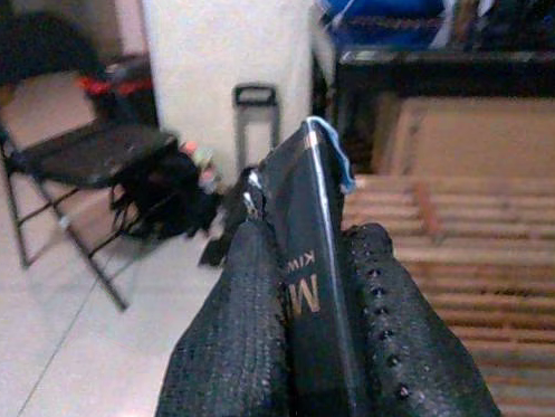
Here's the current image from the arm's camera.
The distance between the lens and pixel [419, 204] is 77.8 cm.
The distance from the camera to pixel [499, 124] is 87.2 cm.
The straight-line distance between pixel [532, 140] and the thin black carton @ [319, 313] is 96.7 cm.
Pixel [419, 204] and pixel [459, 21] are 67.4 cm apart.
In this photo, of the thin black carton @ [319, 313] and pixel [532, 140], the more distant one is pixel [532, 140].
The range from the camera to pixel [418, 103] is 85.9 cm.
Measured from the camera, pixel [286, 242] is 8.4 cm away.
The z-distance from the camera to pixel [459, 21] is 118.5 cm.
